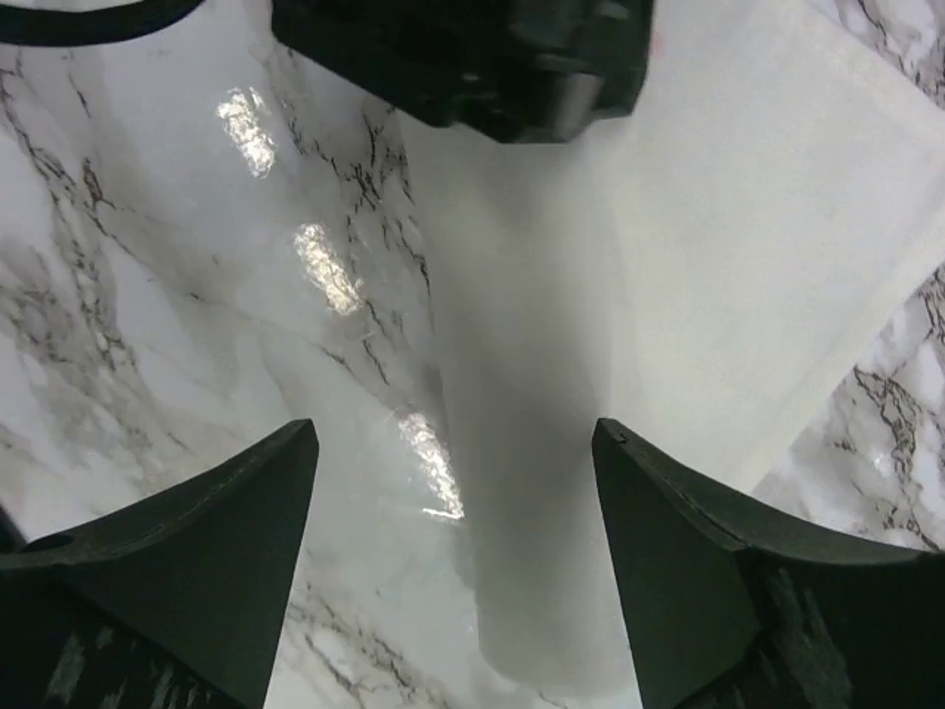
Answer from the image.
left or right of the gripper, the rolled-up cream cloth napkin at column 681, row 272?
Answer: Right.
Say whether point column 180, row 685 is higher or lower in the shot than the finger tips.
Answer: Lower.
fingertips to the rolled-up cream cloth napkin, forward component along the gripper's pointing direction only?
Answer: 6.2cm.
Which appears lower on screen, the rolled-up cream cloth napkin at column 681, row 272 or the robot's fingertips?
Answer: The robot's fingertips.
